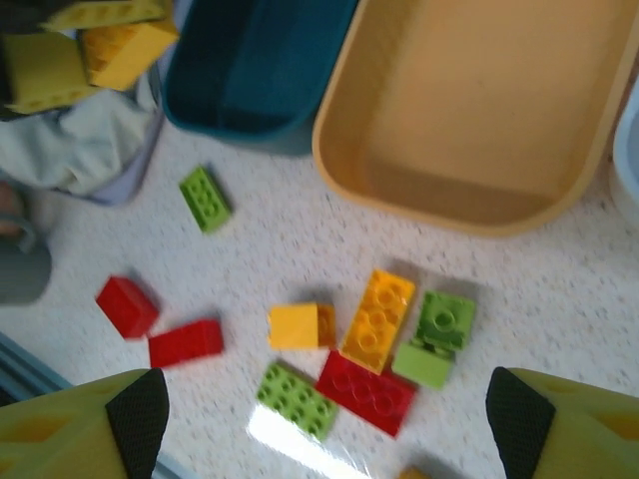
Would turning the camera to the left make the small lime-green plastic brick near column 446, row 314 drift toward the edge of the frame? Yes.
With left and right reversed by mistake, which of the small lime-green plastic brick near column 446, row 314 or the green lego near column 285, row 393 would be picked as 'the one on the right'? The green lego.
